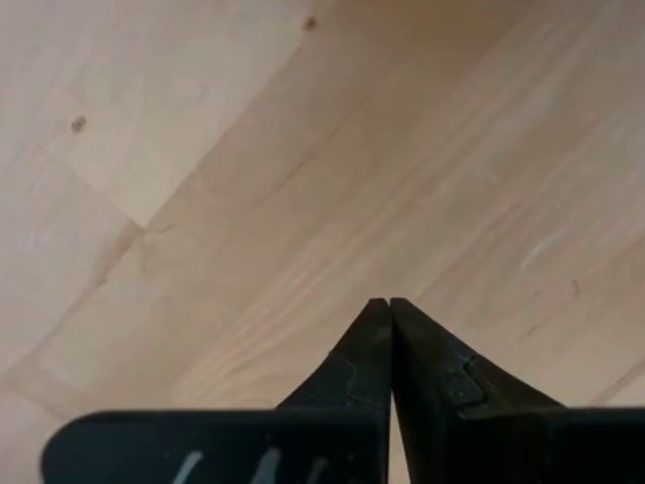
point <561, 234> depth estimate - 0.158 m
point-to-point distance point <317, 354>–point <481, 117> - 0.107 m
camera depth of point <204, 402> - 0.180 m
